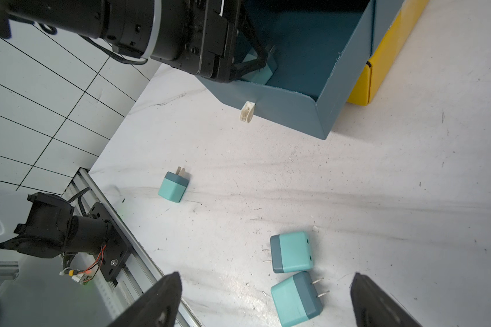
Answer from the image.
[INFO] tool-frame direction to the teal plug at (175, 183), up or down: Down.
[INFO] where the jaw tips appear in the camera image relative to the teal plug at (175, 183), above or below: Below.
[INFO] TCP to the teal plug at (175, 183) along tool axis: 9.9 inches.
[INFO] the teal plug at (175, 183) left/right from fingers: 6.7 inches to the left.
